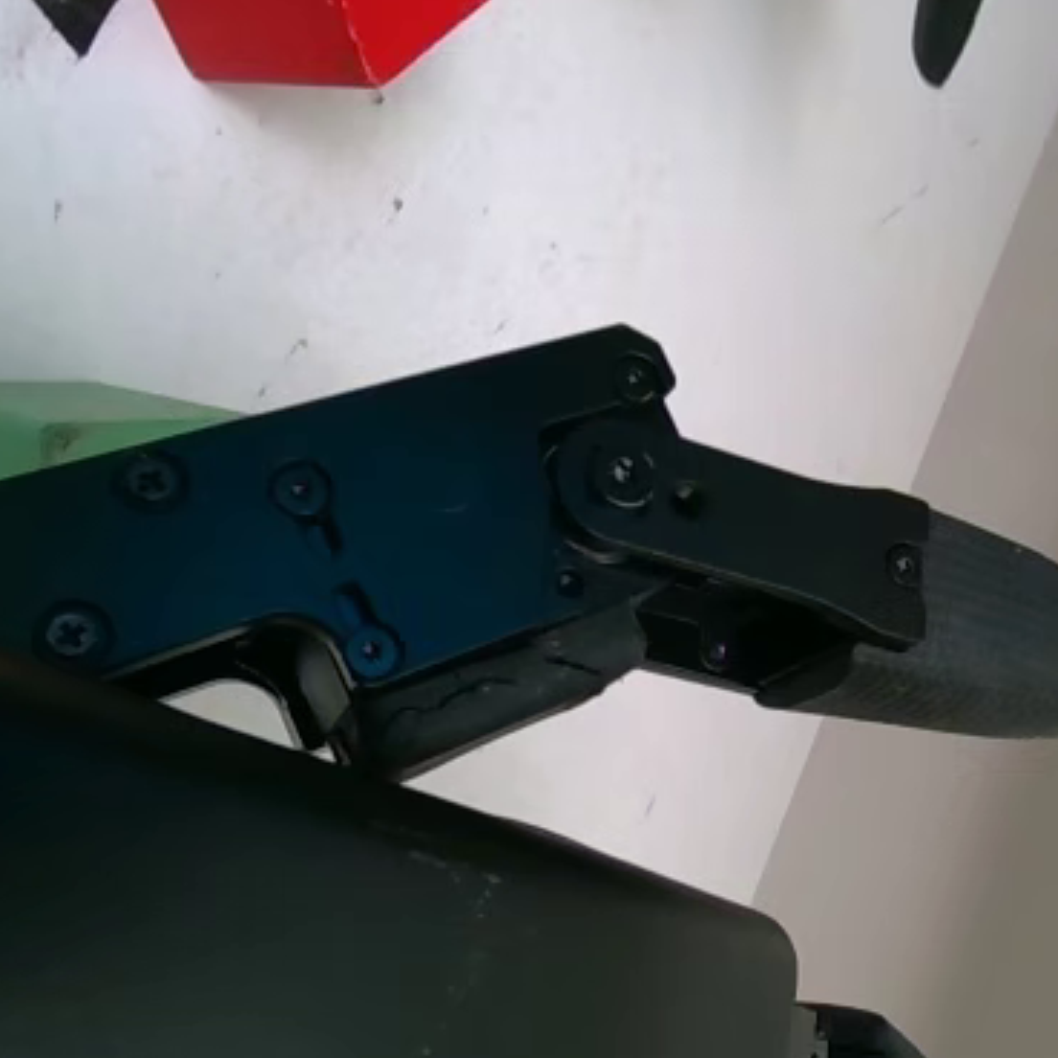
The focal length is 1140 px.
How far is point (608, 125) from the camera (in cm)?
36.2
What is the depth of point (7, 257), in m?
0.21
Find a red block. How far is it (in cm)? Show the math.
Location: (251, 15)
Edges: (165, 18), (464, 18)
Span in pixels = 464 - 165 = 299 px
Real span ~ 5.9 cm
Depth = focal length * real span / span in pixels = 1140 * 5.9 / 299 = 22.5 cm
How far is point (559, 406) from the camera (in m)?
0.09
